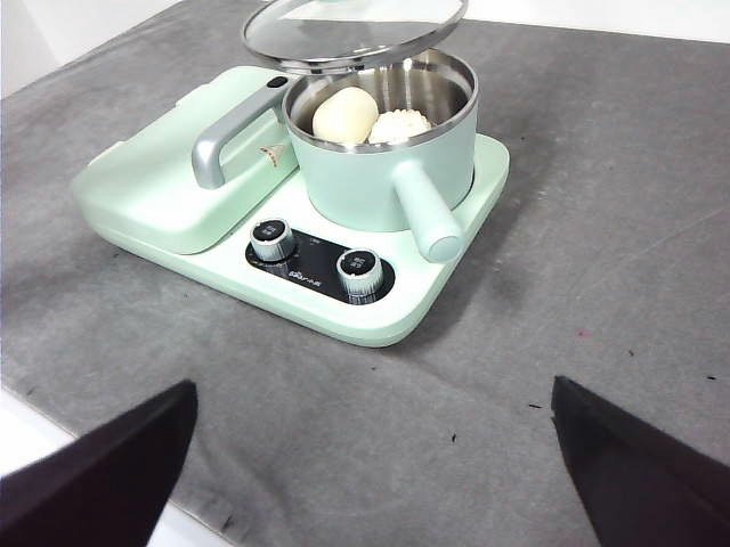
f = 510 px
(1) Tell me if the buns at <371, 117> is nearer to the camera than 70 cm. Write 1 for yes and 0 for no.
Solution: 1
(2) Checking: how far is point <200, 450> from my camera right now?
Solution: 37.1 cm
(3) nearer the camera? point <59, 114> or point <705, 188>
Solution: point <705, 188>
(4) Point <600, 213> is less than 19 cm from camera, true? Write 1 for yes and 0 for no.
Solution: 0
